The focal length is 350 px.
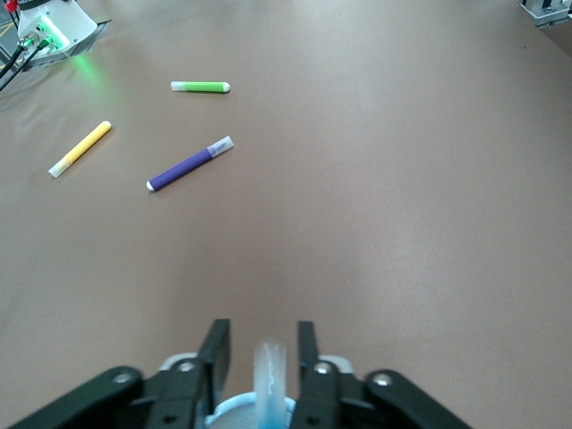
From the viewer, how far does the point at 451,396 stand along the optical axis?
0.792 feet

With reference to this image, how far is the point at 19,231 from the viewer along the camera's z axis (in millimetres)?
511

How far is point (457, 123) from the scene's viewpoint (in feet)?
1.296

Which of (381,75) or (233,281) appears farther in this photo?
(381,75)

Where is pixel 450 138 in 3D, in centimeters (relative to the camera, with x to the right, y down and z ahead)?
(18.1, -8.6, 38.4)

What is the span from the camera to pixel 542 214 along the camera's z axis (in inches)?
11.90

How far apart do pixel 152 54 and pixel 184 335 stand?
0.690 meters

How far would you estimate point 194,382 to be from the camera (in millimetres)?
109

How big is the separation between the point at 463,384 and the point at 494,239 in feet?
0.421

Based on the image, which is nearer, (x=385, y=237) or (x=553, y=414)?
(x=553, y=414)

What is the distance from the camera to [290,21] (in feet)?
2.234

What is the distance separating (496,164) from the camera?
0.346 metres

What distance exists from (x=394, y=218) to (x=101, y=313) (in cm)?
32.8

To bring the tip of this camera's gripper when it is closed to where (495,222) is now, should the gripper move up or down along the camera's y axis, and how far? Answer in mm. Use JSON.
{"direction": "up", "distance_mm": 53}

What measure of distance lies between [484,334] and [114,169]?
53.1 centimetres

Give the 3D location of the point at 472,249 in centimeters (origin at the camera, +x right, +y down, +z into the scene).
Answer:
(16.1, 3.0, 30.1)

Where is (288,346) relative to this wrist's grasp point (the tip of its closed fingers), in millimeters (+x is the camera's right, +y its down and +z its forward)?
(11, 52, 132)

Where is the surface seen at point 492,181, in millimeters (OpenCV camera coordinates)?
(200, -33, 336)

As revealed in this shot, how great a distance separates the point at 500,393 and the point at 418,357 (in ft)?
0.182

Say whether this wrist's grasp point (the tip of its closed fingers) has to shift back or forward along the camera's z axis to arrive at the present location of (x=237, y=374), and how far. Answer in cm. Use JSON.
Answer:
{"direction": "forward", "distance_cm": 13.0}

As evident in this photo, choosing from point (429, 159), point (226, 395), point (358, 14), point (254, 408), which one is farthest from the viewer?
point (358, 14)

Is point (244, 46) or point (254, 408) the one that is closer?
point (254, 408)

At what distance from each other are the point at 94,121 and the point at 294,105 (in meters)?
0.415

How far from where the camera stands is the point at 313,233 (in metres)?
0.358

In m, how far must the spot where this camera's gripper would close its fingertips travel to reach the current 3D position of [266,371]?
0.136

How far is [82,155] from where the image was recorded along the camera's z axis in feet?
1.948

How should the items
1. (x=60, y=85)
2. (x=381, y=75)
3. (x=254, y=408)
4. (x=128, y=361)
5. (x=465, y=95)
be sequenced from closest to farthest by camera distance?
(x=254, y=408)
(x=128, y=361)
(x=465, y=95)
(x=381, y=75)
(x=60, y=85)
